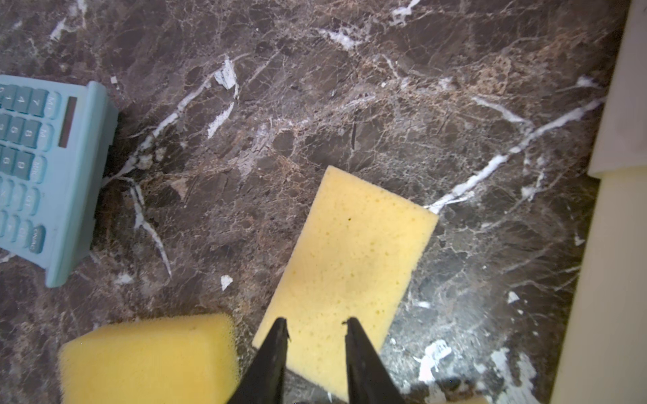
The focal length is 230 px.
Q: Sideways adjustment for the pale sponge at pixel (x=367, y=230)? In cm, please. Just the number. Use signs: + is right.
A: +2.9
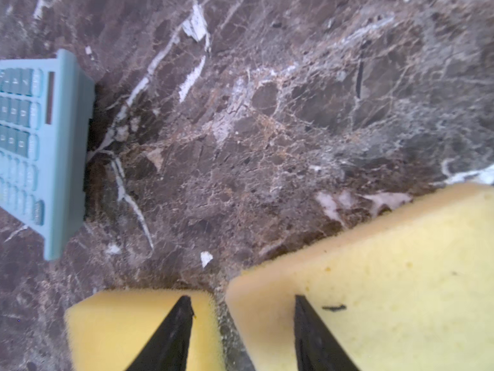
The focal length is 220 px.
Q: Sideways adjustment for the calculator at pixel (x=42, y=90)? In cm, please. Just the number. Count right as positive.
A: -14.2
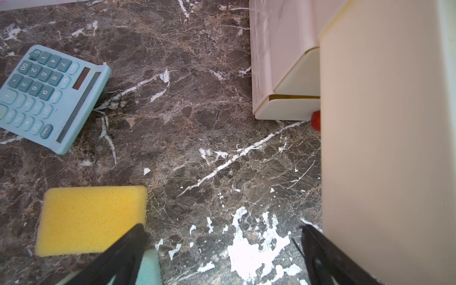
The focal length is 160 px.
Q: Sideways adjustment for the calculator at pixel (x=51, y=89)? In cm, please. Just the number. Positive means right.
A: -23.1
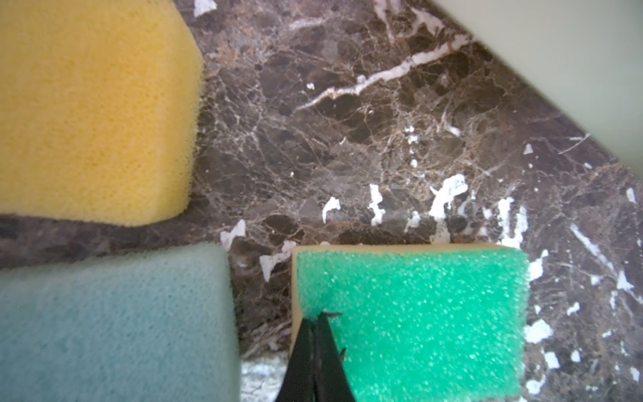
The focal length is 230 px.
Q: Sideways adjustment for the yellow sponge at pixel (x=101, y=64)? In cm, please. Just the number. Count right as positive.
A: -6.3
